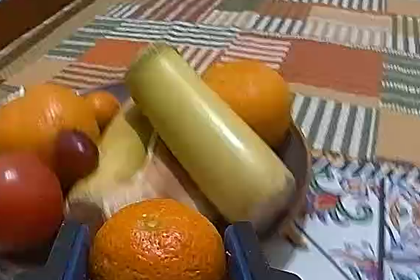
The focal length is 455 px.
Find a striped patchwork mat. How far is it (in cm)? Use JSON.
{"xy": [385, 73], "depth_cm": 71.0}
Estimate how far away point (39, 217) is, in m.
0.200
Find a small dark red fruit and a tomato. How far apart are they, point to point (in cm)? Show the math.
Small dark red fruit: pixel (76, 150), depth ~ 21.8 cm
Tomato: pixel (15, 201), depth ~ 19.4 cm
Offset in the image plane ~ 3.3 cm
Depth offset = 21.8 - 19.4 = 2.4 cm
Total distance = sqrt(offset in the image plane**2 + depth offset**2) = sqrt(3.3**2 + 2.4**2) = 4.1 cm
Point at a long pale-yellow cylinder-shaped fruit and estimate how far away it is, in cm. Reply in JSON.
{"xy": [209, 142], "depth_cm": 20.6}
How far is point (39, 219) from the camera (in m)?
0.200
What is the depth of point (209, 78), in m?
0.263
